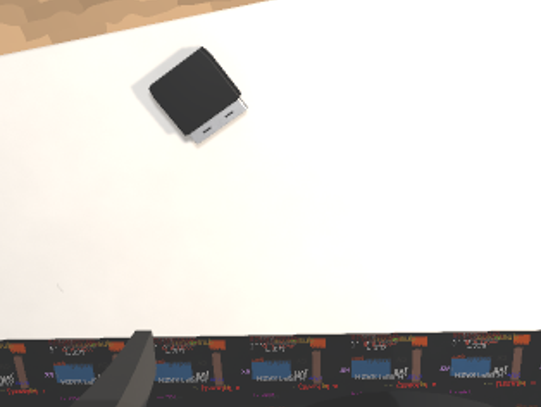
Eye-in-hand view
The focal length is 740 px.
Q: Estimate the real-world distance between the plug @ 198,95 and pixel 345,259. Answer in millimeters. Answer in a sentence.
A: The actual distance between the plug @ 198,95 and pixel 345,259 is close to 129 millimeters.
Q: Does the camera see pixel 462,144 from a shorter distance than pixel 540,406? Yes or no?
A: yes
Q: Compared with pixel 416,226, is pixel 421,338 farther from the camera? Yes or no?
A: yes
Q: In three-dimensional space, how far apart are pixel 462,144 and pixel 540,406? Answer in millimeters. Answer in a sentence.
A: Pixel 462,144 and pixel 540,406 sit about 1417 millimeters from each other.
Q: In this picture, how far from the camera is pixel 345,259? Answer in millimeters. Answer in a sentence.
A: Seen from the camera, pixel 345,259 lies at a depth of 436 millimeters.
